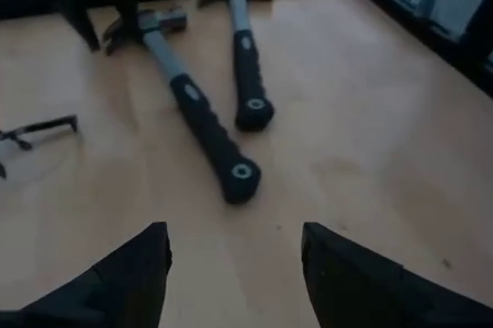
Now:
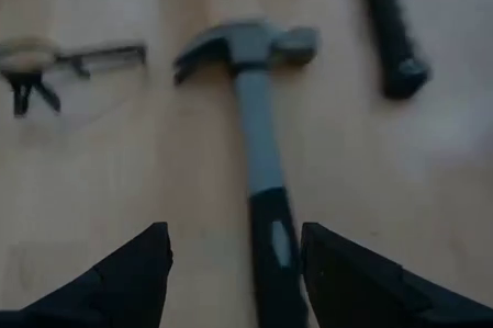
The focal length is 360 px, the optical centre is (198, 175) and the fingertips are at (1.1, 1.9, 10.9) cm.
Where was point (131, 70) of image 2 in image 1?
[66, 138]
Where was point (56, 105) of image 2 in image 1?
[3, 174]
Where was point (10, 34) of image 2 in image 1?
out of view
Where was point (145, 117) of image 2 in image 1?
[79, 171]
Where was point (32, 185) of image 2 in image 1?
out of view
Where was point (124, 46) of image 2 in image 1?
[57, 119]
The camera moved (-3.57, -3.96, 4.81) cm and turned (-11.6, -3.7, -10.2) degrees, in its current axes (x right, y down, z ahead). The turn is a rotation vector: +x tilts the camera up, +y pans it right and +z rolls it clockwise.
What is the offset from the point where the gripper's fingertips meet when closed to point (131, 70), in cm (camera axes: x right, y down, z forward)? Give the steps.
Same point in image 1: (66, 138)
Lens distortion: small
Corrected for the turn = (66, 138) rotated by (11.6, 3.7, 10.2) degrees = (101, 42)
Disparity in x = 101 - 131 = -30 px
Pixels from centre = 101 - 198 = -97 px
Depth = (focal length * move right - pixels from centre * move ahead) / disparity = (360 * (-3.57) - (-97) * 4.81) / (-30) = (-1285.2 - (-466.57)) / (-30) = -818.63 / (-30) = 27.3 cm
Right of the camera = (x - centre x) * depth / focal length = (131 - 198) * 27.3 / 360 = -5.1 cm
Down from the camera = (y - centre y) * depth / focal length = (70 - 175) * 27.3 / 360 = -8.0 cm
Offset = (right, down, depth) - fingertips = (-5.1, -8.0, 27.3) - (1.1, 1.9, 10.9) = (-6.2, -9.9, 16.4) cm
If I closed now, would that point be between the fingertips? no
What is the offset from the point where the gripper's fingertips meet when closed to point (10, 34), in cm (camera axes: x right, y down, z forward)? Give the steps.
Same point in image 1: out of view, so can't triangulate
Depth by eye ~ 28.1 cm
Right of the camera ~ -14.9 cm
Down from the camera ~ -11.2 cm
Offset = (right, down, depth) - fingertips = (-14.9, -11.2, 28.1) - (1.1, 1.9, 10.9) = (-16.0, -13.1, 17.2) cm
If I closed now, would that point be between the fingertips? no
